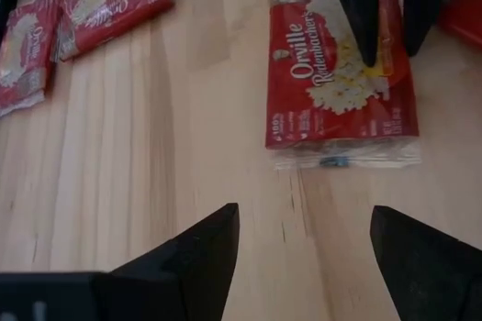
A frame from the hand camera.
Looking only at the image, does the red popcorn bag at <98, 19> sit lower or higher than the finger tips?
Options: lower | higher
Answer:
higher
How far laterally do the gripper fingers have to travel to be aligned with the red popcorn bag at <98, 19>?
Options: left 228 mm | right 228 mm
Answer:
left 228 mm
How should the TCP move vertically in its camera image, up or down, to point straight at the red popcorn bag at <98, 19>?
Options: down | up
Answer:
up
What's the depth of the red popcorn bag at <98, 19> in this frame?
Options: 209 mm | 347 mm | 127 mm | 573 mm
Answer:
347 mm
